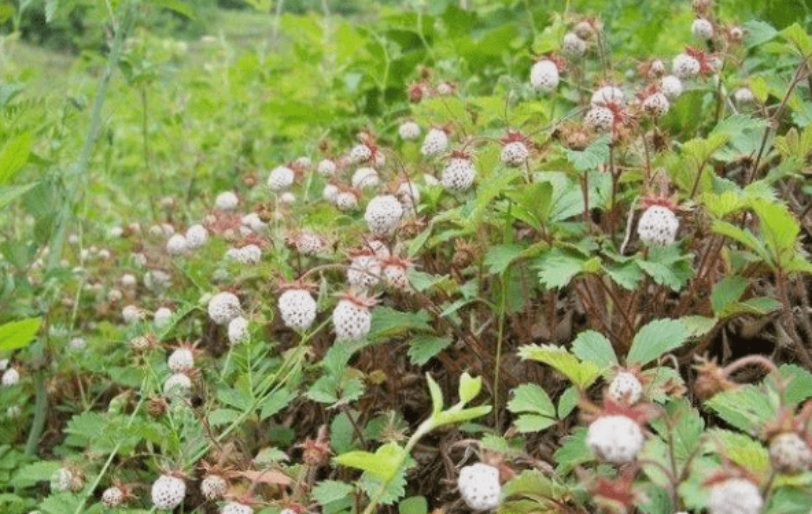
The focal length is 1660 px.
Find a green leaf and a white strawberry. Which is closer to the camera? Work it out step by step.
Green leaf: at (561, 362), depth ~ 47.6 cm
White strawberry: at (615, 439), depth ~ 40.6 cm
Depths: 40.6 < 47.6
Closer to the camera: white strawberry
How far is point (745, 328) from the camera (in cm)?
58.8
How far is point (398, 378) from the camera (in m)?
0.614
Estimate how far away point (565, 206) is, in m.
0.573
